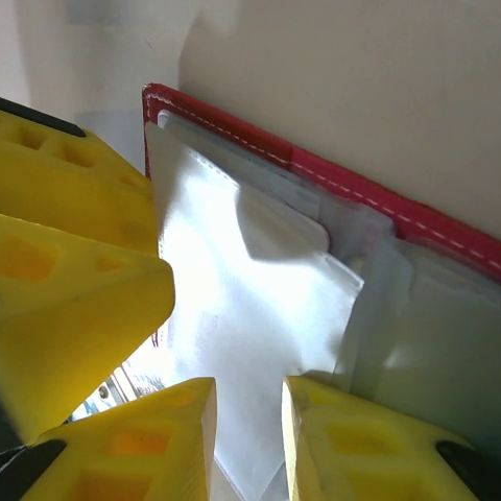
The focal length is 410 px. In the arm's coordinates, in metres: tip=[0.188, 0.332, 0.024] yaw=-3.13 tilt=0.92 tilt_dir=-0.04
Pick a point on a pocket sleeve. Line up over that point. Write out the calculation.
Pocket sleeve: pixel (257, 292)
Spot straight below the gripper: (277, 382)
Gap right in the image ≈ -0.008 m
Gap up in the image ≈ 0.021 m
Image right, in the arm's axes = (cos(yaw), sin(yaw)) = (cos(-3.13), sin(-3.13)) = (-1.000, -0.012)
Image up, in the arm's axes = (-sin(yaw), cos(yaw)) = (0.012, -1.000)
Move = gap right × image right + gap up × image up = -0.008 × (-1.000, -0.012) + 0.021 × (0.012, -1.000) = (0.008, -0.021) m
New position = tip + move = (0.188, 0.332) + (0.008, -0.021) = (0.196, 0.311) m
Length of the move = √(0.008² + (-0.021)²) = 0.022 m
Lined up to begin with (within 0.02 m)? 0.022 ≥ 0.02, so no
